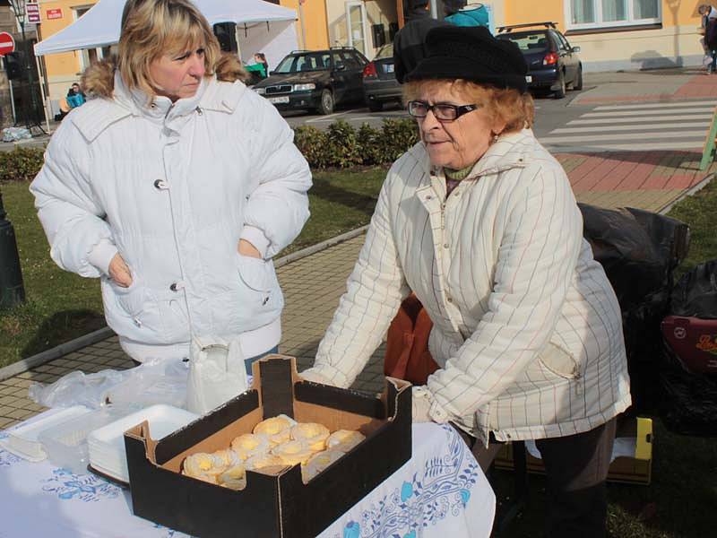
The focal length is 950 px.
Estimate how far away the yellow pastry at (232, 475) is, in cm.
201.4
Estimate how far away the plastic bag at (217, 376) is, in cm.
240.8
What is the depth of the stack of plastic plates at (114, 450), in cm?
224.0
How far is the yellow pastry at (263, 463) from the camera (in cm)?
210.2
